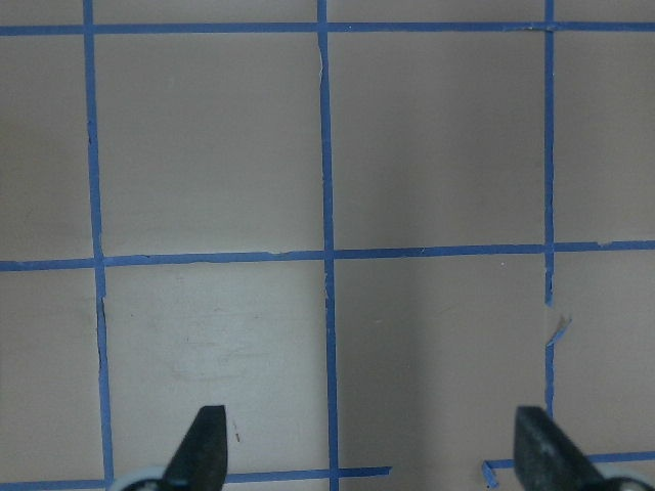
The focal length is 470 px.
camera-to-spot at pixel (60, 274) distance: 49.2 cm
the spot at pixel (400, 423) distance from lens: 51.7 cm
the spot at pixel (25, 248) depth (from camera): 48.9 cm
